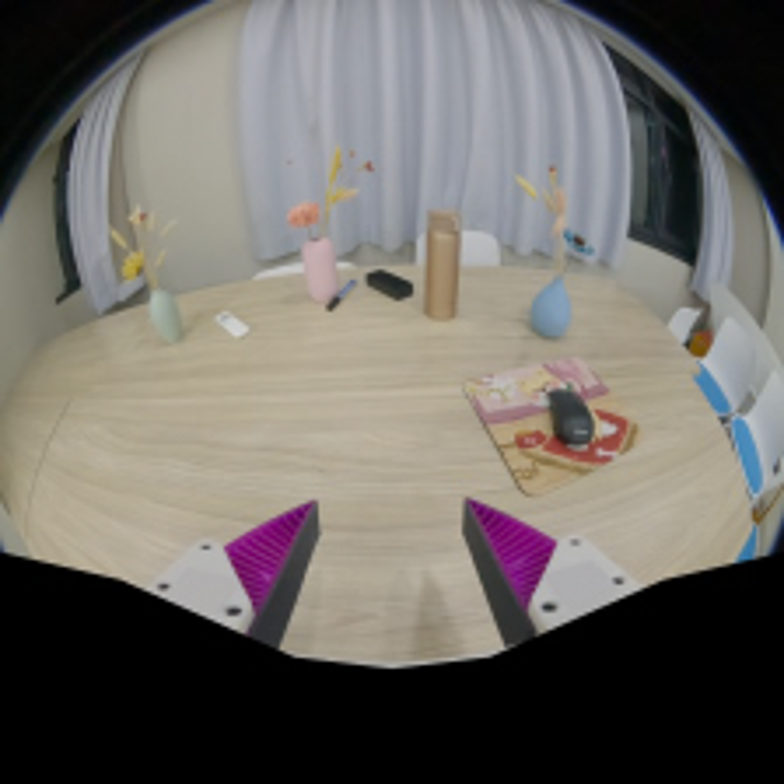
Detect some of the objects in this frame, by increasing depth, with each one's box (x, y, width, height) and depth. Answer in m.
- black computer mouse: [550, 388, 45, 56]; 0.354 m
- colorful mouse pad: [466, 357, 174, 137]; 0.421 m
- brown cylindrical bottle: [424, 210, 38, 112]; 0.463 m
- blue vase: [528, 276, 42, 64]; 0.496 m
- dried flower: [287, 147, 87, 91]; 0.502 m
- light green vase: [150, 290, 32, 53]; 0.505 m
- pink vase: [301, 238, 39, 66]; 0.577 m
- white remote control: [217, 312, 31, 24]; 0.613 m
- white chair: [416, 231, 84, 35]; 1.111 m

